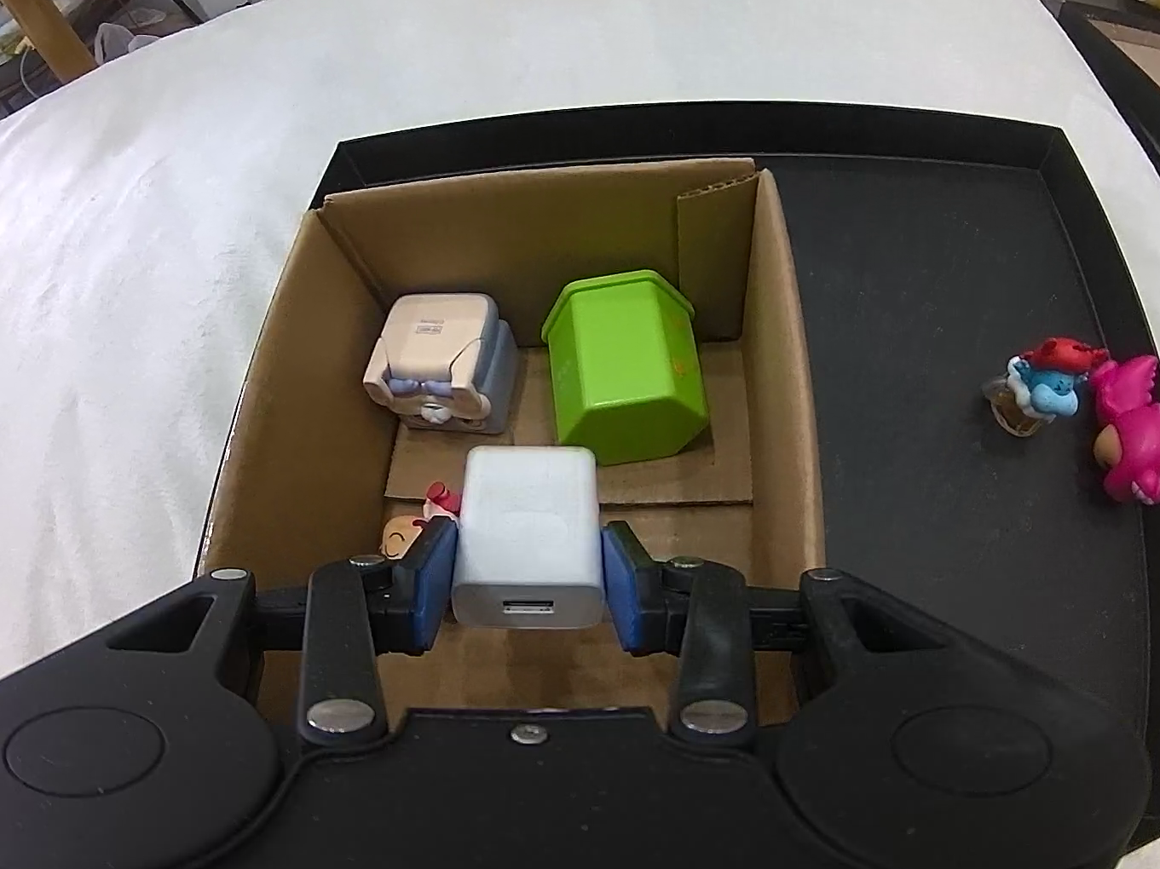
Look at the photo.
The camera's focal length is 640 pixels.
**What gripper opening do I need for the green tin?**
Maybe 0.05 m.

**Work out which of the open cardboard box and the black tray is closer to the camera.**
Should be the open cardboard box.

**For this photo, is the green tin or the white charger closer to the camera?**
Should be the white charger.

